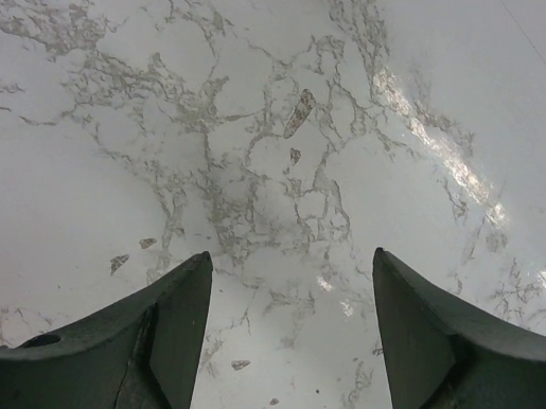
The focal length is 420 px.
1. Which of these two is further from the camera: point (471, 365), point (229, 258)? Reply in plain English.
That's point (229, 258).
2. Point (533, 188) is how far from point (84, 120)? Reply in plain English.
roughly 244 mm
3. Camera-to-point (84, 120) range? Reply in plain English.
Estimated at 213 mm.
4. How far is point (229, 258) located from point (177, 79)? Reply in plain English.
I'd say 97 mm.
